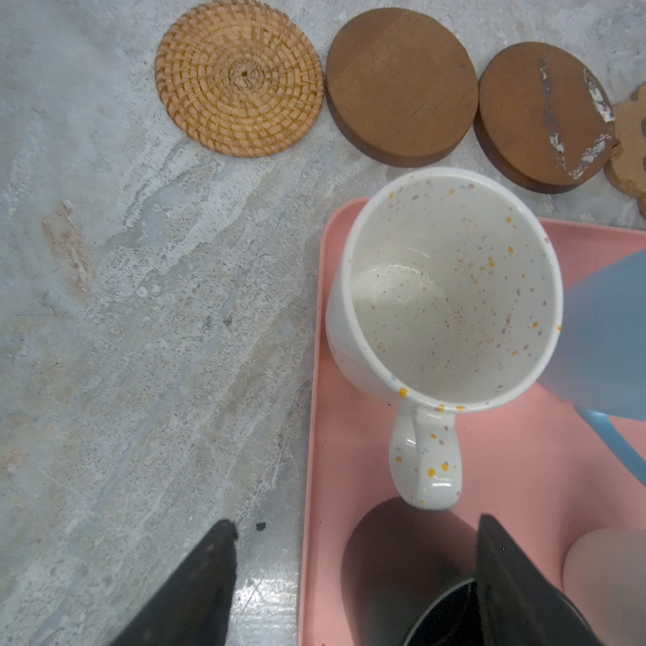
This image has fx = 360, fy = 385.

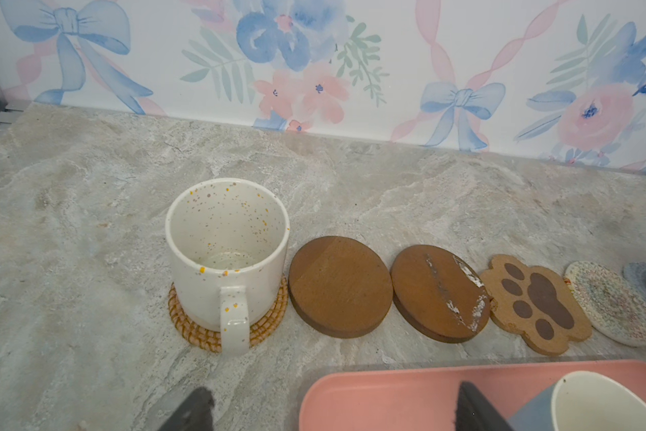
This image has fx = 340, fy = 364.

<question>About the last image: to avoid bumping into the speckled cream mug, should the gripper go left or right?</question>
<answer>right</answer>
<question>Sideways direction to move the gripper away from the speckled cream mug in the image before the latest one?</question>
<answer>left</answer>
